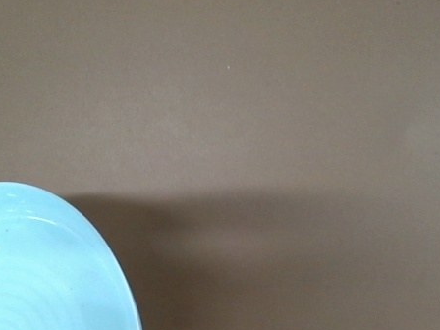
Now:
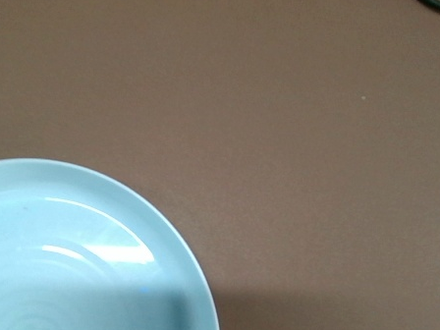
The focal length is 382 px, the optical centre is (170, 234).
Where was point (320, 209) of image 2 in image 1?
[201, 147]
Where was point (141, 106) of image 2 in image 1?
[77, 89]
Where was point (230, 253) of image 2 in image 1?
[146, 182]
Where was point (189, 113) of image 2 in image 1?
[109, 91]
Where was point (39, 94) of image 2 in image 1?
[7, 89]
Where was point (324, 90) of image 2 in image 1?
[199, 62]
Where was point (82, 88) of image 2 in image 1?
[35, 81]
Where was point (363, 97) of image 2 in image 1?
[227, 64]
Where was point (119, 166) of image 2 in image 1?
[68, 133]
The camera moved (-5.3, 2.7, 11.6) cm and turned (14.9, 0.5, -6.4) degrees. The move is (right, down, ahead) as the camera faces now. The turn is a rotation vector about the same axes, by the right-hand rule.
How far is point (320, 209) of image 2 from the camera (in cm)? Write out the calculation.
Match in image 1: (201, 147)
Lens distortion: small
Corrected for the turn = (201, 147) rotated by (-14.9, -0.5, 6.4) degrees = (201, 251)
Shift in x = 201 - 320 = -119 px
Pixels from centre = 201 - 170 = 31 px
Depth = (focal length · move right - pixels from centre · move ahead) / shift = (382 · (-5.3) - 31 · 11.6) / (-119) = (-2024.6 - 359.6) / (-119) = -2384.2 / (-119) = 20.0 cm
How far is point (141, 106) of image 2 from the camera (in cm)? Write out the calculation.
Match in image 1: (77, 89)
Lens distortion: small
Corrected for the turn = (77, 89) rotated by (-14.9, -0.5, 6.4) degrees = (90, 185)
Shift in y = 185 - 106 = 79 px
Pixels from centre = 185 - 234 = -49 px
Depth = (focal length · move down - pixels from centre · move ahead) / shift = (382 · 2.7 - (-49) · 11.6) / 79 = (1031.4 - (-568.4)) / 79 = 1599.8 / 79 = 20.3 cm
